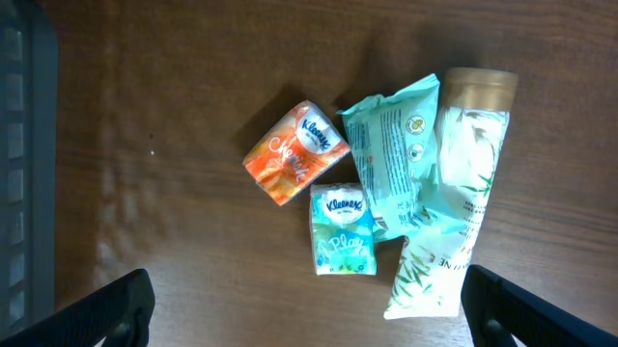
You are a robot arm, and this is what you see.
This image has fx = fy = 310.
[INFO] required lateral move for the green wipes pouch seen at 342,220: right
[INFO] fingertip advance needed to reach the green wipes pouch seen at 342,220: 14.0 cm
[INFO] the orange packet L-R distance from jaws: left by 0.5 cm
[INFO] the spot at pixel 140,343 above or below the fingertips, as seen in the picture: below
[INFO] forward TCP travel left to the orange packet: 16.3 cm
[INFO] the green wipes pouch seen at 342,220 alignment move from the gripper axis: right by 2.6 cm, down by 7.2 cm
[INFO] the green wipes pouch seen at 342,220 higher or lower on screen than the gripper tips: higher
